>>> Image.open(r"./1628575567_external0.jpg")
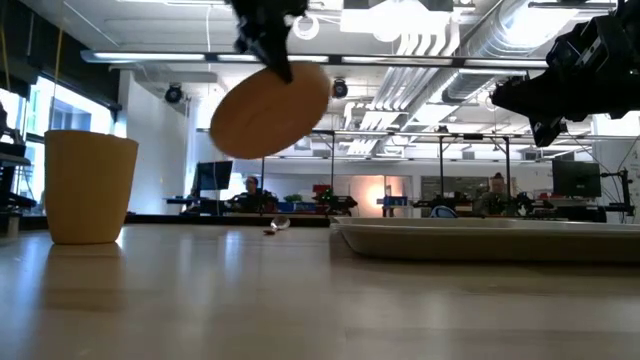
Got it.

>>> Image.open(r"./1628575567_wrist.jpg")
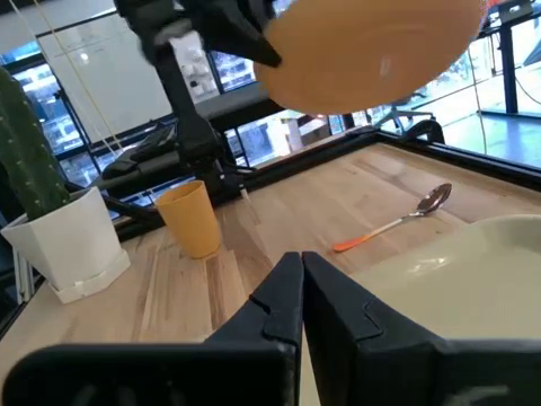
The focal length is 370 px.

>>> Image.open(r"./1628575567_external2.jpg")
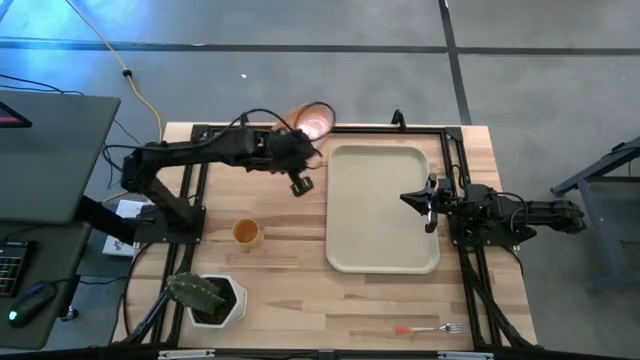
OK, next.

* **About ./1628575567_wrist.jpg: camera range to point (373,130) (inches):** 32.0
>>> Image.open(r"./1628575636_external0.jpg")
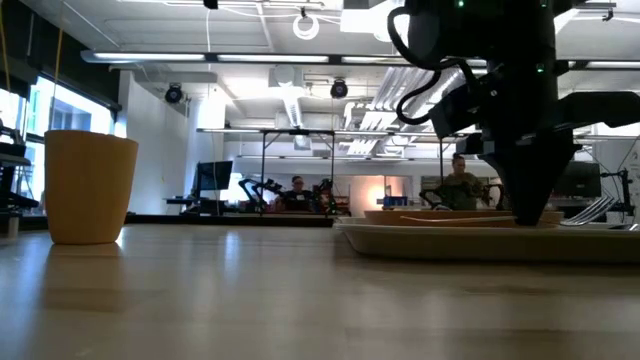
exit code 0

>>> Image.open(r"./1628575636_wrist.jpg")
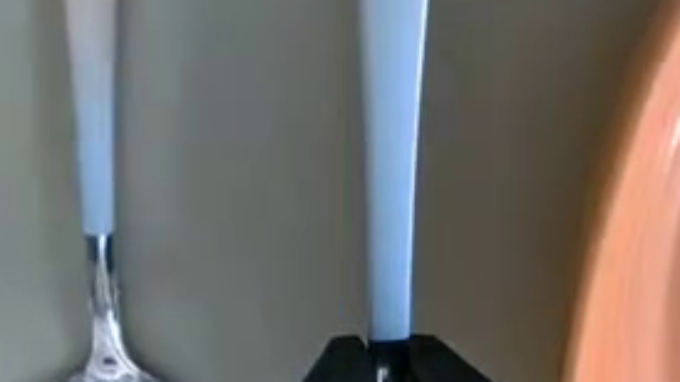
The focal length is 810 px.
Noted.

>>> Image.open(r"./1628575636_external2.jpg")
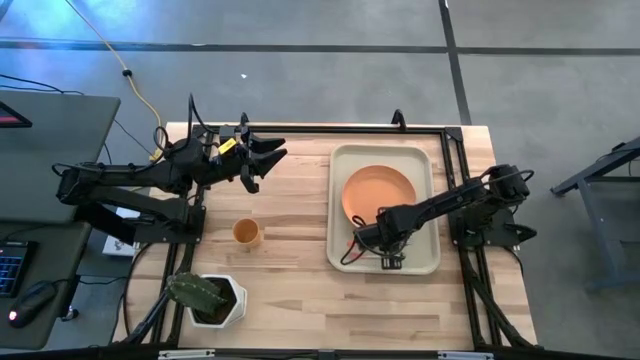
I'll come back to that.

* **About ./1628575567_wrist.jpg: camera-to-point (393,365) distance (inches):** 1.8
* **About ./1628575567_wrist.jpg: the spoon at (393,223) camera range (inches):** 18.5
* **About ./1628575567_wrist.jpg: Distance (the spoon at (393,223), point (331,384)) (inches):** 16.7
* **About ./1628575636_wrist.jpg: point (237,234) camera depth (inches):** 5.0
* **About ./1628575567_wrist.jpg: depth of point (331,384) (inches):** 2.9
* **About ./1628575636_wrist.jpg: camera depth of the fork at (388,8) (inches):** 4.6
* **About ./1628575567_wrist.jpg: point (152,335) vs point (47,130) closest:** point (152,335)
